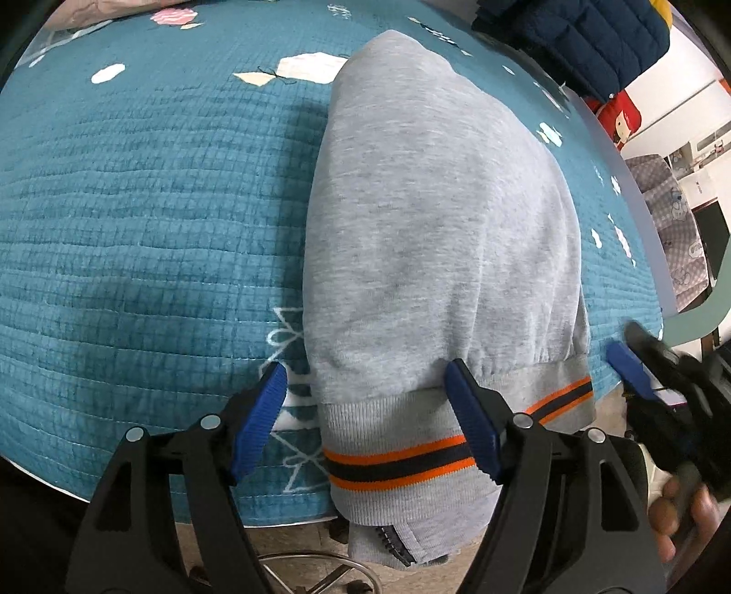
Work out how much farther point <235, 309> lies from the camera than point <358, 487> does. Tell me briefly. Approximately 2.4 cm.
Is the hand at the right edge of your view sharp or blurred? The hand and the dark device it holds look blurred, while the middle of the view is fairly sharp.
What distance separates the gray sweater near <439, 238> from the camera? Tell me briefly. About 12.1 cm from the camera.
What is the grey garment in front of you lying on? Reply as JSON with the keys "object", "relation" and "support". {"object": "grey garment", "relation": "on", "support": "blue quilted cover"}
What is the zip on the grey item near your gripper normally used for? It is normally used to fasten and unfasten the garment.
